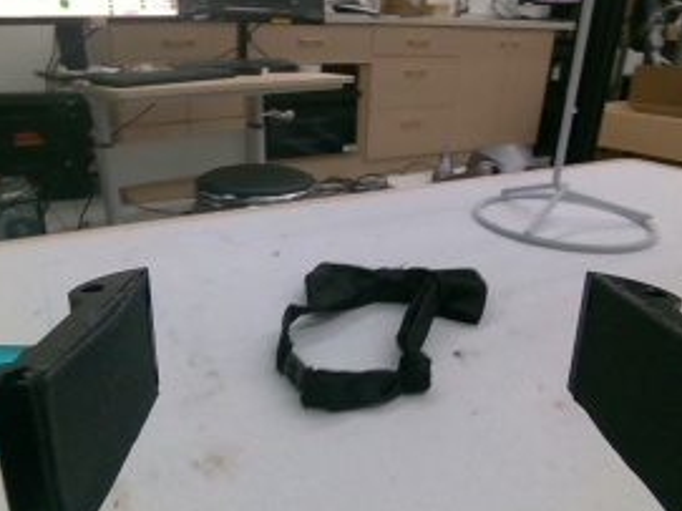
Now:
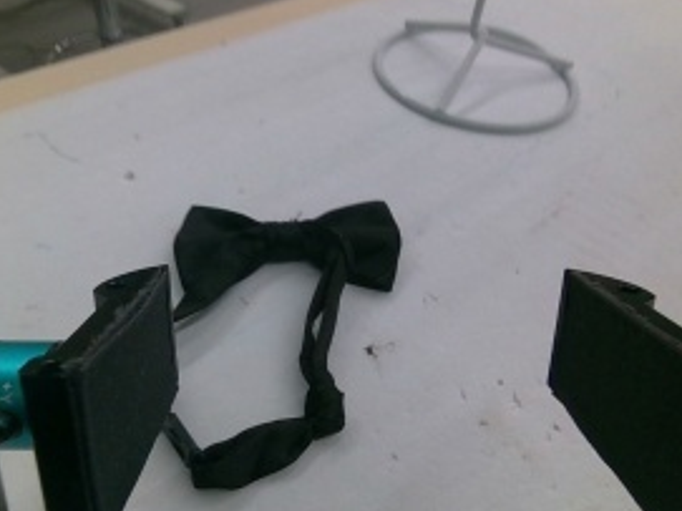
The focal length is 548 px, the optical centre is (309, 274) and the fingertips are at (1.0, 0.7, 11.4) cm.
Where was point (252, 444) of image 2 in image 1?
[350, 377]
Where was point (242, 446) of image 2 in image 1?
[342, 377]
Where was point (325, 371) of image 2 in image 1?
[417, 347]
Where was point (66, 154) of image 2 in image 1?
[231, 240]
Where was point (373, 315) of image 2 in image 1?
[462, 336]
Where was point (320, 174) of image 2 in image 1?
[425, 262]
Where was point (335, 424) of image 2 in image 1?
[423, 380]
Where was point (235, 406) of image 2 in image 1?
[340, 362]
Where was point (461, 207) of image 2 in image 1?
[545, 287]
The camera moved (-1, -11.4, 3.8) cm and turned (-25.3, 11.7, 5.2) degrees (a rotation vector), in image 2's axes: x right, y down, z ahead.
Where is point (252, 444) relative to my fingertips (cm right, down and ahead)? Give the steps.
Match in image 1: (350, 377)
Lens distortion: small
Corrected for the turn = (350, 377) rotated by (25.3, -11.7, -5.2) degrees = (234, 131)
Disparity in y = 131 - 444 = -313 px
Pixels from centre = 131 - 274 = -143 px
Depth = (focal length * move down - pixels from centre * move ahead) / disparity = (548 * (-11.4) - (-143) * 3.8) / (-313) = (-6247.2 - (-543.4)) / (-313) = -5703.8 / (-313) = 18.2 cm
Right of the camera = (x - centre x) * depth / focal length = (252 - 309) * 18.2 / 548 = -1.9 cm
Down from the camera = (y - centre y) * depth / focal length = (444 - 274) * 18.2 / 548 = 5.6 cm
Offset = (right, down, depth) - fingertips = (-1.9, 5.6, 18.2) - (1.0, 0.7, 11.4) = (-2.9, 4.9, 6.8) cm
Between the fingers? no
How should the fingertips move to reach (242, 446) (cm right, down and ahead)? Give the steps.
Match in image 1: (342, 377)
Lens distortion: small
Corrected for the turn = (342, 377) rotated by (25.3, -11.7, -5.2) degrees = (225, 132)
Disparity in y = 132 - 446 = -314 px
Pixels from centre = 132 - 274 = -142 px
Depth = (focal length * move down - pixels from centre * move ahead) / disparity = (548 * (-11.4) - (-142) * 3.8) / (-314) = (-6247.2 - (-539.6)) / (-314) = -5707.6 / (-314) = 18.2 cm
Right of the camera = (x - centre x) * depth / focal length = (242 - 309) * 18.2 / 548 = -2.2 cm
Down from the camera = (y - centre y) * depth / focal length = (446 - 274) * 18.2 / 548 = 5.7 cm
Offset = (right, down, depth) - fingertips = (-2.2, 5.7, 18.2) - (1.0, 0.7, 11.4) = (-3.2, 5.0, 6.8) cm
Between the fingers? no
